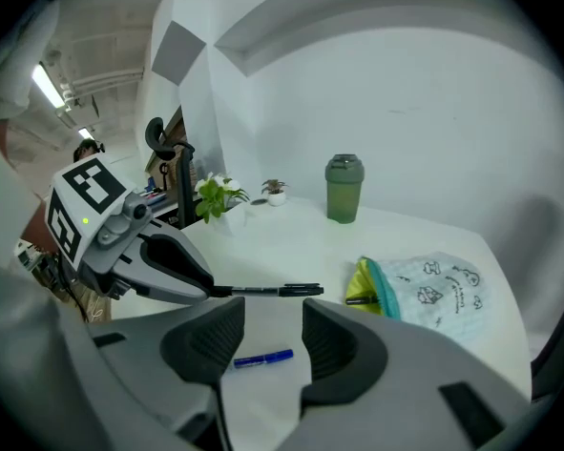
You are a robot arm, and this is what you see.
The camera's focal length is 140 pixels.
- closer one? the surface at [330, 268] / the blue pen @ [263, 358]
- The blue pen @ [263, 358]
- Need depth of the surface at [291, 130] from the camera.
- 0.512 m
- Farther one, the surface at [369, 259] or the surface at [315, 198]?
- The surface at [315, 198]
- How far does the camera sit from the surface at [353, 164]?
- 0.263 m
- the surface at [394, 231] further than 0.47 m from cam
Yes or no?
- No
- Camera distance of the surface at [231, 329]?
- 0.076 m
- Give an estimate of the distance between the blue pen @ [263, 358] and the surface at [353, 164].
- 0.335 m
